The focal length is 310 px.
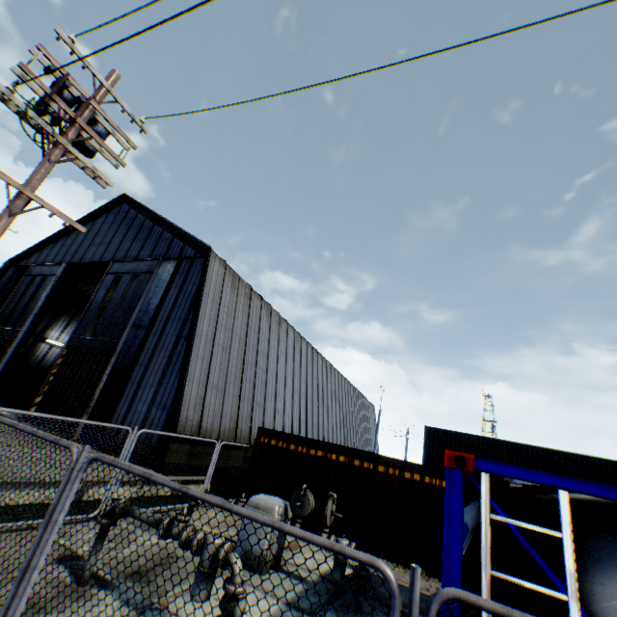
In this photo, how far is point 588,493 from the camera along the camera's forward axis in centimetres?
223

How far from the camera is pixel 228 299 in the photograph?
59.1 feet

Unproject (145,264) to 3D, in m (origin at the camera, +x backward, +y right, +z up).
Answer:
(-19.27, -10.20, 2.74)

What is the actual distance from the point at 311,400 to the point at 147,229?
18.9 m

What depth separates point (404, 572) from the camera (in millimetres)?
9133

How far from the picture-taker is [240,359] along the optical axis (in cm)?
1814

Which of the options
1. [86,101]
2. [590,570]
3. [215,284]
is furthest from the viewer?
[215,284]

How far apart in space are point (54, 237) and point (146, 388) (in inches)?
801

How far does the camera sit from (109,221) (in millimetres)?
24047

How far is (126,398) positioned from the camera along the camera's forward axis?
592 inches

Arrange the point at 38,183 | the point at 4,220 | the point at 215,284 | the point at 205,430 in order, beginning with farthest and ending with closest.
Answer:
the point at 215,284 → the point at 205,430 → the point at 38,183 → the point at 4,220

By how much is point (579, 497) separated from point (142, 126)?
1071 centimetres

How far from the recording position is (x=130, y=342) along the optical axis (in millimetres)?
16719

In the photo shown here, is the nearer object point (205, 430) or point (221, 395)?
point (205, 430)

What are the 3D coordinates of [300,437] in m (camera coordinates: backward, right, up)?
(-12.50, -0.33, -5.21)

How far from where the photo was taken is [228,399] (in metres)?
16.4

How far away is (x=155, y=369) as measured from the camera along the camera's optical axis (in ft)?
49.8

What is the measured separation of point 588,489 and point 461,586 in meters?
1.17

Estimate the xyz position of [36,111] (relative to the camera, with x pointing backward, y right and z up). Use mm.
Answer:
(-6625, -5849, 4234)

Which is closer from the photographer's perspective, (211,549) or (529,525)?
(529,525)

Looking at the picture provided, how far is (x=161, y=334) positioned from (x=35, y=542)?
1370 centimetres

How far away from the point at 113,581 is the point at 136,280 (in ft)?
55.7

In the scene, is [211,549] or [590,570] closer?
[590,570]
